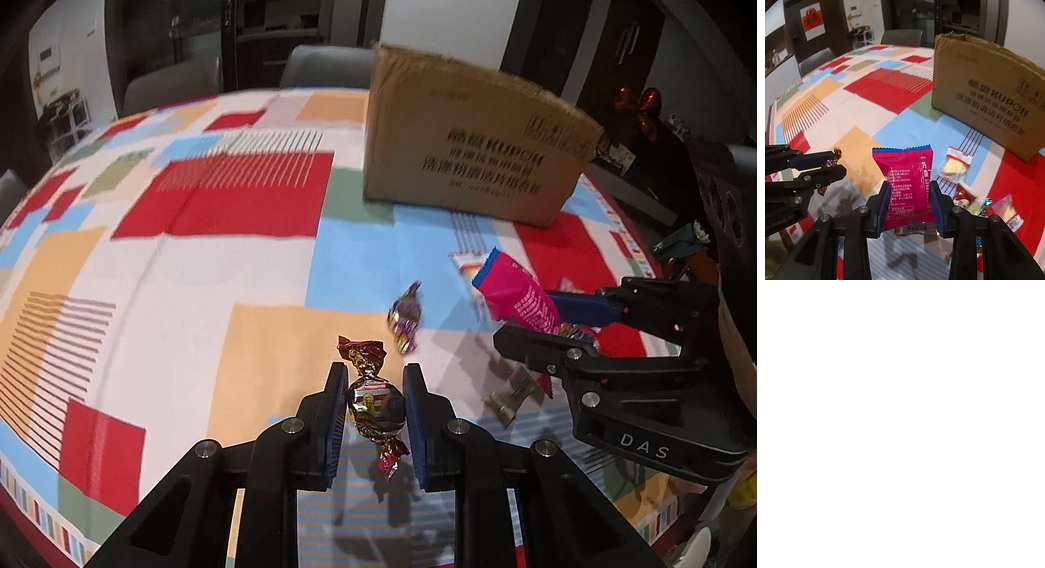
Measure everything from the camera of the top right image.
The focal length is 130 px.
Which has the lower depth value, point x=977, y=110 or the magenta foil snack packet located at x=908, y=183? I'd say the magenta foil snack packet located at x=908, y=183.
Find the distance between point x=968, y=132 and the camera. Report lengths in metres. Roughly 0.228 m.
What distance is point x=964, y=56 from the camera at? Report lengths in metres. Depth: 0.147 m.
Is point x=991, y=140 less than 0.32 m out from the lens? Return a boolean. true
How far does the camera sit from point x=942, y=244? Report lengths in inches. It's 4.9 in away.
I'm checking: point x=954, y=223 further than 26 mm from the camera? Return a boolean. true
